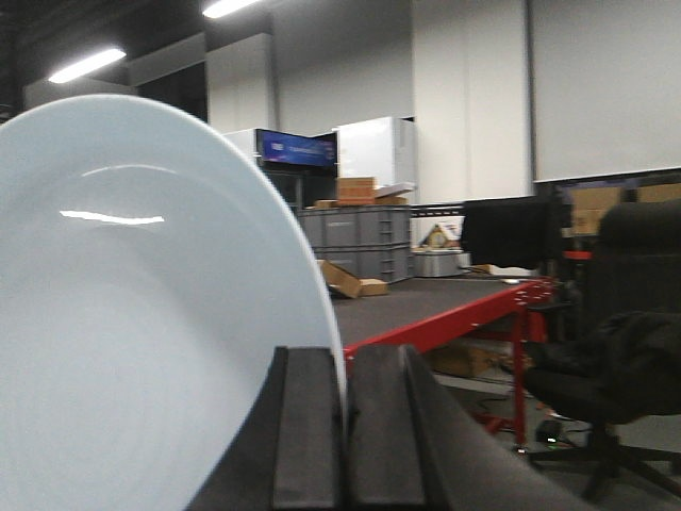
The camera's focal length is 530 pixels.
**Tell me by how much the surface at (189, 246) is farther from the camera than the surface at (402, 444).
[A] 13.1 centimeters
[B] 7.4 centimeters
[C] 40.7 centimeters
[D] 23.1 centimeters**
[B] 7.4 centimeters

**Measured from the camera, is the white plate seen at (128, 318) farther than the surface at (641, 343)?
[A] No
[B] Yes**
[A] No

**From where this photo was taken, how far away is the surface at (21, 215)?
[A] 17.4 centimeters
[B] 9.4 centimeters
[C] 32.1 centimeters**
[A] 17.4 centimeters

